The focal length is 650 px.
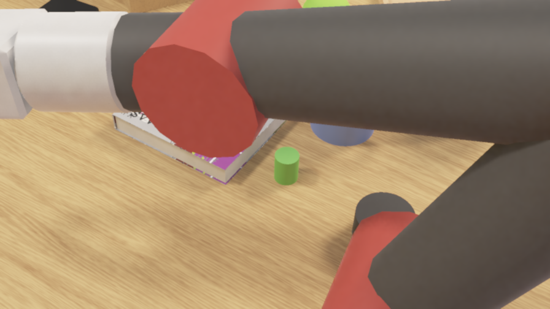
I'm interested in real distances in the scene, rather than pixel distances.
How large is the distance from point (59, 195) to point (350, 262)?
0.35 meters

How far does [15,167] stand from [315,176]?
31.9cm

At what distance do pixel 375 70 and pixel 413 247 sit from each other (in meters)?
0.11

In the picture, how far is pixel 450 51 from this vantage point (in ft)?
0.96

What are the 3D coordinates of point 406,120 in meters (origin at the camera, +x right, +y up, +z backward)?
(0.066, 0.017, -0.326)

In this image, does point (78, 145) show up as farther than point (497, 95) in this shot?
Yes

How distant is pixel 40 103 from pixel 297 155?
0.28 m

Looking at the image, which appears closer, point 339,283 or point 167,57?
point 167,57

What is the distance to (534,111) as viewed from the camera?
0.27 m

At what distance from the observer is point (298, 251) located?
24.42 inches

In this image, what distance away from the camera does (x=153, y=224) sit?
638mm

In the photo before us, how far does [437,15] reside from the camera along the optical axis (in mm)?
308

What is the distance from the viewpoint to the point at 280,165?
66.0 centimetres

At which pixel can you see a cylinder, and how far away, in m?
(286,165), 0.659 m

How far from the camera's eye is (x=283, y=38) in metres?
0.37

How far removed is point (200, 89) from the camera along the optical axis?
40.6 centimetres

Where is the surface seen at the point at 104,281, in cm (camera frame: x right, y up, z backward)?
(-15.6, -11.5, -59.1)

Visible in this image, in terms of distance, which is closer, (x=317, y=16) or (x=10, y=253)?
(x=317, y=16)
